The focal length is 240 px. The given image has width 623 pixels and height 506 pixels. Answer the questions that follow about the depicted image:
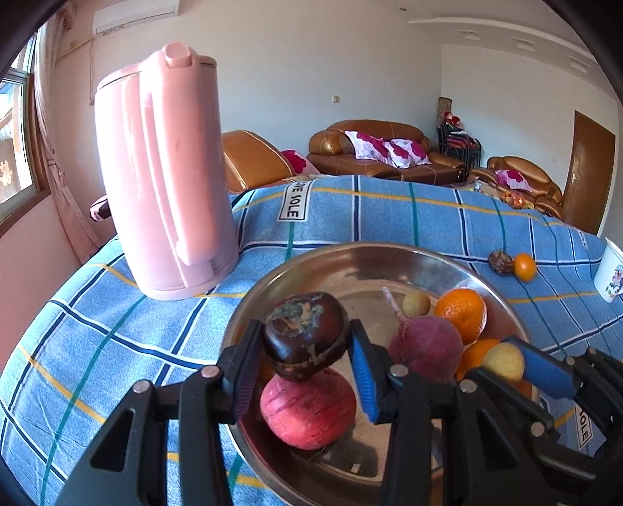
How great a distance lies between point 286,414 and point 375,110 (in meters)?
3.413

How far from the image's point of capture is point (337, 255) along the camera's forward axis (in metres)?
0.220

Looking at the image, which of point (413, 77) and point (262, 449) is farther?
point (413, 77)

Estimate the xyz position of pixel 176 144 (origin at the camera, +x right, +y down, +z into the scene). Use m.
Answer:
(-0.070, -0.066, 0.103)

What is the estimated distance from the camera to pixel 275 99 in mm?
1959

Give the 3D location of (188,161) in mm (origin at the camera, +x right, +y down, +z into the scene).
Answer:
(-66, -59, 113)

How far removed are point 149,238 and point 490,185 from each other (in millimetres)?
3535

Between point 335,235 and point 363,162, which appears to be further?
point 363,162

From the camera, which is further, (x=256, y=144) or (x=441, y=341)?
(x=256, y=144)

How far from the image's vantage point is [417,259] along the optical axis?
0.216 m

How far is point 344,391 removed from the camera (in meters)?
0.106

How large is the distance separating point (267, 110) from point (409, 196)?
229.0 centimetres

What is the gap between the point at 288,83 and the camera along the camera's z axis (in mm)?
1916

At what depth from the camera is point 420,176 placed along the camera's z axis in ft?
7.042

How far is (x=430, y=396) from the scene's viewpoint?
65mm

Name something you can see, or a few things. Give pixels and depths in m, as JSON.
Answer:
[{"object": "dark brown fruit", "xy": [306, 335], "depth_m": 0.100}]

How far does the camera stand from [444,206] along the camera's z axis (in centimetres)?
28.3

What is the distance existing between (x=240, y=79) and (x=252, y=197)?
218.9 cm
